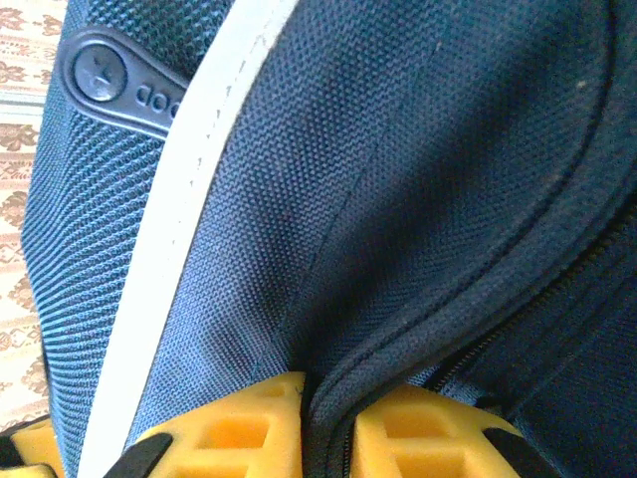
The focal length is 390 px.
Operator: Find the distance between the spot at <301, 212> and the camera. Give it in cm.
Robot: ~8.0 centimetres
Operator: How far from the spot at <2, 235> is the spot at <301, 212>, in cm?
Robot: ~76.3 centimetres
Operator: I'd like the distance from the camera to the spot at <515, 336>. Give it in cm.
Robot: ~7.8 centimetres
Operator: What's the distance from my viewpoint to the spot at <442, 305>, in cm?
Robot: ~6.5 centimetres
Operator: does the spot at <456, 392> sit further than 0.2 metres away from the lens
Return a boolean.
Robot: false
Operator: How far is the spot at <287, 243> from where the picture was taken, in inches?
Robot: ~3.3 inches
